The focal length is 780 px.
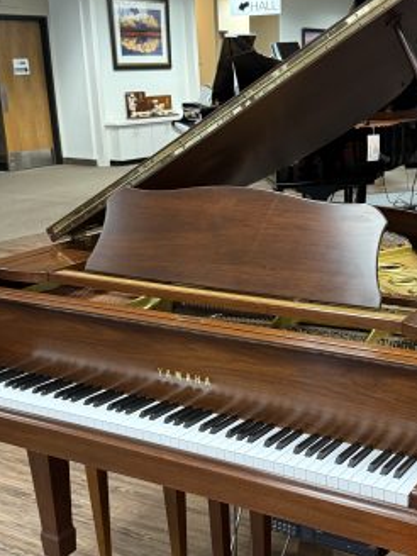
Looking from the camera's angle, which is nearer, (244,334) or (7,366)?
(244,334)

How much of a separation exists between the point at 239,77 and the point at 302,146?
14.3 ft

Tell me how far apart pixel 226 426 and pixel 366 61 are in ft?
3.46

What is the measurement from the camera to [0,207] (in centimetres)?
934

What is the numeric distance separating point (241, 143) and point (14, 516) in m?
1.62

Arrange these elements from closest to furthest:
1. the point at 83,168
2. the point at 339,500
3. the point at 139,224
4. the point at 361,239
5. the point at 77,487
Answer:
1. the point at 339,500
2. the point at 361,239
3. the point at 139,224
4. the point at 77,487
5. the point at 83,168

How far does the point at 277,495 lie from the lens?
5.21ft

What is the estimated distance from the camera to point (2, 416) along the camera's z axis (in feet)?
6.71

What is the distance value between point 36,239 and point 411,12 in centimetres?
232

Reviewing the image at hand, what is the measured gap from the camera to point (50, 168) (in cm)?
1269

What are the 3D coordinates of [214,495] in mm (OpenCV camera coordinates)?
(13, 476, 1687)

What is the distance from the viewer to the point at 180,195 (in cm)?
211

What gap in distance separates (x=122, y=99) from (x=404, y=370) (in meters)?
11.7

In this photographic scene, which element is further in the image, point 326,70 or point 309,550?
point 309,550

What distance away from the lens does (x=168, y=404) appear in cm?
192

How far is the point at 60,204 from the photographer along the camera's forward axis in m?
9.39

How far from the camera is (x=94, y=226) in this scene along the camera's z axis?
272 cm

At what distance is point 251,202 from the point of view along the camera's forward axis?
1.98 meters

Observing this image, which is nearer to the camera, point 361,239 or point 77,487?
point 361,239

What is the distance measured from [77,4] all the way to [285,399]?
11.4 metres

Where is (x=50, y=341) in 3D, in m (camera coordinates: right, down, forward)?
(-0.41, 0.17, 2.11)

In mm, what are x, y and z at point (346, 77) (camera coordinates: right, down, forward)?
(382, -552, 2151)

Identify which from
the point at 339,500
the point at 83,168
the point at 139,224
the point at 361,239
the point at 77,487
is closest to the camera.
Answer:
the point at 339,500
